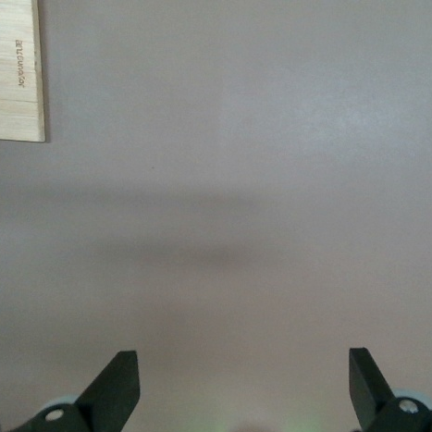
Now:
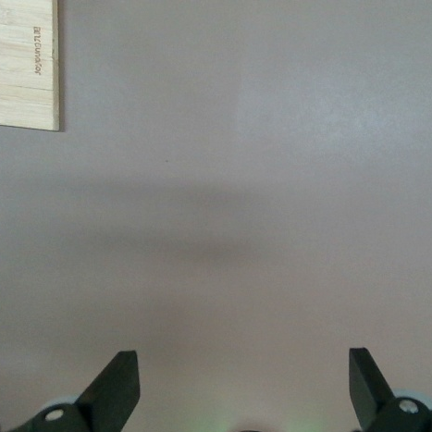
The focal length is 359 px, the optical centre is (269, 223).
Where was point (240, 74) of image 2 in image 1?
[222, 78]
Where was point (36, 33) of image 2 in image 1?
[18, 46]
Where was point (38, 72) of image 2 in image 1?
[21, 85]
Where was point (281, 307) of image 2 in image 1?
[273, 309]
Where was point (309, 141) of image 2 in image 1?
[293, 143]
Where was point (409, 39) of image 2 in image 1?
[388, 36]
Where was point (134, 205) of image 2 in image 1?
[123, 213]
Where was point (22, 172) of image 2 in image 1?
[11, 184]
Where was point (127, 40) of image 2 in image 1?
[108, 49]
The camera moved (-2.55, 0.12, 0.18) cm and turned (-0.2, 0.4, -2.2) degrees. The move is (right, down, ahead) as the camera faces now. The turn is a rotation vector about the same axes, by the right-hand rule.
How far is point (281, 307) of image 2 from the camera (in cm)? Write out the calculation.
Same point in image 1: (273, 309)
Lens distortion: small
Corrected for the turn = (273, 309) rotated by (0.2, -0.4, 2.2) degrees = (267, 308)
Shift in x = 267 - 281 = -14 px
Pixels from centre = 267 - 269 = -2 px
Depth = (focal length · move right - pixels from centre · move ahead) / shift = (359 · (-2.55) - (-2) · 0.18) / (-14) = (-915.45 - (-0.36)) / (-14) = -915.09 / (-14) = 65.4 cm
